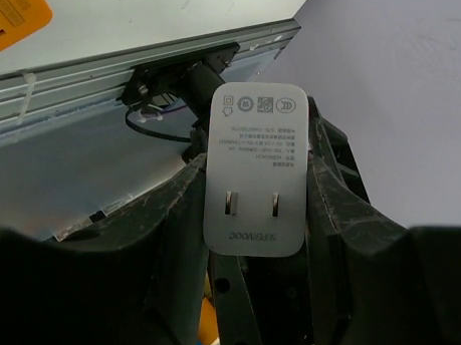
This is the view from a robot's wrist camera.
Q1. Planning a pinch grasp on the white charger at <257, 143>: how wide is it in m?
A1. 0.031 metres.

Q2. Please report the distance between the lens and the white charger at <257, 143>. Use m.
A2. 0.127 metres.

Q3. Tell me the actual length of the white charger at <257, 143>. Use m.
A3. 0.054 metres.

